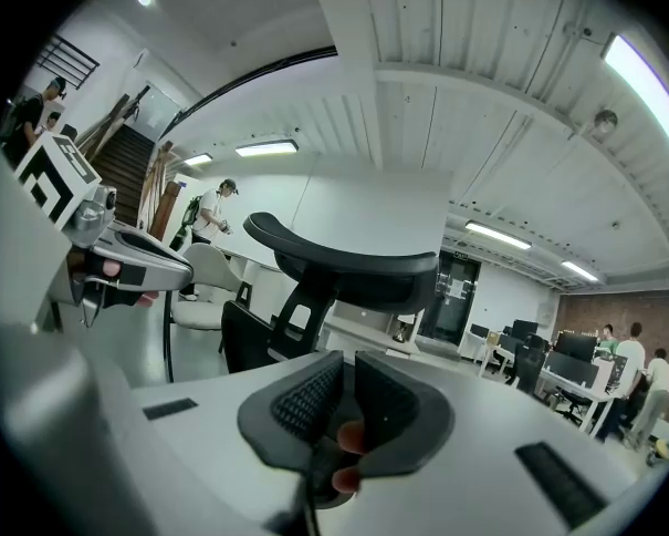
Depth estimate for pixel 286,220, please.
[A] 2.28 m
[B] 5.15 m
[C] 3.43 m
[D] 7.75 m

A

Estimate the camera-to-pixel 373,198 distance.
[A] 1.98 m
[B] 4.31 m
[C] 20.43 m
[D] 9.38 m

A

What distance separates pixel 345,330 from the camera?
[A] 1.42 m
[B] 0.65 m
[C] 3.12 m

A

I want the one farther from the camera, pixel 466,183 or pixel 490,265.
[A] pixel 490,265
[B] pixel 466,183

A

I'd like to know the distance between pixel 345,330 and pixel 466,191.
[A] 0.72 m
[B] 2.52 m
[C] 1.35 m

B

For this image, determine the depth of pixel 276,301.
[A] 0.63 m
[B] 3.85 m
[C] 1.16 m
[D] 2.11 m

D

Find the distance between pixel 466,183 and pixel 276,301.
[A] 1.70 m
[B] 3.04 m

B

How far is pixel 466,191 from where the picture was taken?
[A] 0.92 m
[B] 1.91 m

B

